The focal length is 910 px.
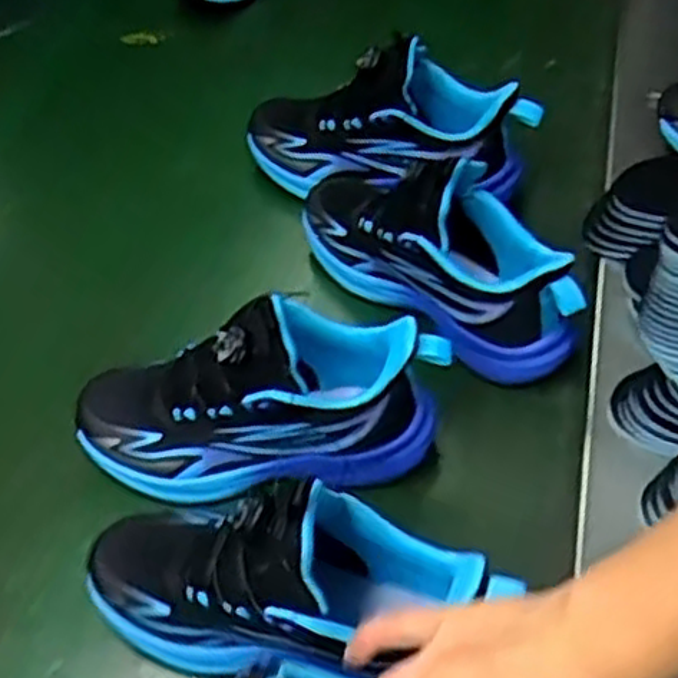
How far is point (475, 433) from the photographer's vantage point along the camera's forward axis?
0.642 meters

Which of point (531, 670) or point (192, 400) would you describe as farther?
point (192, 400)

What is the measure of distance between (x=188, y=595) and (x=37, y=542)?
0.165 meters

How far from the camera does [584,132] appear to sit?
0.806 meters

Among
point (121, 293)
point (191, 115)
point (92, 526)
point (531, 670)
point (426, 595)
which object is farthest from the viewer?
point (191, 115)

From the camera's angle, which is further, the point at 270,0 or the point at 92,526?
the point at 270,0

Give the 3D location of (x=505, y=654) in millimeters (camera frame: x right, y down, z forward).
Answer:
(69, 132, 397)

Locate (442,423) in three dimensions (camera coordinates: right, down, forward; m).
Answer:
(0.071, 0.058, 0.642)

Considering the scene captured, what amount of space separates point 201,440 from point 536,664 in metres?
0.271

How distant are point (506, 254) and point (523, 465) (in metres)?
0.150

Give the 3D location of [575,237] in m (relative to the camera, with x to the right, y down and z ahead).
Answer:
(0.188, -0.082, 0.734)

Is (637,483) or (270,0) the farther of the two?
(270,0)

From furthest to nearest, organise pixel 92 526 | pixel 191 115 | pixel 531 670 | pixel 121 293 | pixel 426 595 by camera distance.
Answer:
1. pixel 191 115
2. pixel 121 293
3. pixel 92 526
4. pixel 426 595
5. pixel 531 670

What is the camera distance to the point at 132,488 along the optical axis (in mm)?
613

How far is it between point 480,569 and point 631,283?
289 millimetres

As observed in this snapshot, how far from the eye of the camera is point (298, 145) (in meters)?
0.757

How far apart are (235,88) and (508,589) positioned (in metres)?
0.698

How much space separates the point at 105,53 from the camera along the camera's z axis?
97.2cm

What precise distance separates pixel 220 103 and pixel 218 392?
51.5 centimetres

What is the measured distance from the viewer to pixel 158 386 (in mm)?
588

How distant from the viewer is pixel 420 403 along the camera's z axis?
0.609 m

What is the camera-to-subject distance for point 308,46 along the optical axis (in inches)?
39.79

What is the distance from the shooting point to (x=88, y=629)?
55.7 cm
